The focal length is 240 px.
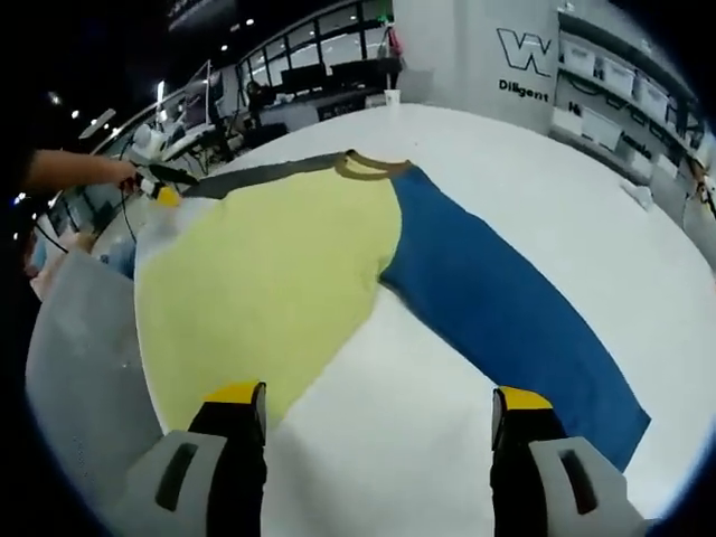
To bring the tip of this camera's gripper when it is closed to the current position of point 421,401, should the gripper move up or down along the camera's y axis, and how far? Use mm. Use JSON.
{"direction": "down", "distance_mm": 24}

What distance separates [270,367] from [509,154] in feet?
1.892

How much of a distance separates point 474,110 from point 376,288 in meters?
2.651

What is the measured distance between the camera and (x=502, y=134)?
1.747ft

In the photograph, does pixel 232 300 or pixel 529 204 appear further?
pixel 529 204

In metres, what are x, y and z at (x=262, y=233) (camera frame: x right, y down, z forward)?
(-0.136, -0.059, 0.270)

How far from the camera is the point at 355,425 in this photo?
0.133 metres

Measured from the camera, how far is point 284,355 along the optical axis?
16.6cm

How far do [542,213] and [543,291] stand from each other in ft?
0.517

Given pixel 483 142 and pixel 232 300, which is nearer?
pixel 232 300

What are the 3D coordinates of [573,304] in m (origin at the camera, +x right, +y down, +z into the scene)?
(0.197, 0.024, 0.168)

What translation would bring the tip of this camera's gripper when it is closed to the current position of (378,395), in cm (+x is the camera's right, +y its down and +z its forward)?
(-0.7, 2.2, 1.8)

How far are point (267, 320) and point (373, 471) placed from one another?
0.145 meters

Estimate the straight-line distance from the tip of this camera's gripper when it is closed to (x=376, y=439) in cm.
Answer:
4.6

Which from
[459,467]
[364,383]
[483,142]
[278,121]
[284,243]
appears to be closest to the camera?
[459,467]

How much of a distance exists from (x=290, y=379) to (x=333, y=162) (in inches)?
14.10

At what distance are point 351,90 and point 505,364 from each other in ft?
8.744

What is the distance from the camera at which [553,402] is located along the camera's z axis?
11.8cm

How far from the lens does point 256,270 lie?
228 millimetres

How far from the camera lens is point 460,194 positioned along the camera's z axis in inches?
11.65

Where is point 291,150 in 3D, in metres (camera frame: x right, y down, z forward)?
(-0.199, -0.323, 0.502)

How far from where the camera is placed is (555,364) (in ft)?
0.447

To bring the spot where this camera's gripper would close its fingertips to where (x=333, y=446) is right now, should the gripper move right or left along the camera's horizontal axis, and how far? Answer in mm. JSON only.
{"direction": "left", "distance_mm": 35}

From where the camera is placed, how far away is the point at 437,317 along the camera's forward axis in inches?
7.03

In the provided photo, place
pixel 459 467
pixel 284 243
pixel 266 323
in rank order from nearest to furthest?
pixel 459 467, pixel 266 323, pixel 284 243

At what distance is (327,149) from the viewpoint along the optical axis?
464 mm

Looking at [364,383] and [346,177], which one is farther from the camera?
[346,177]
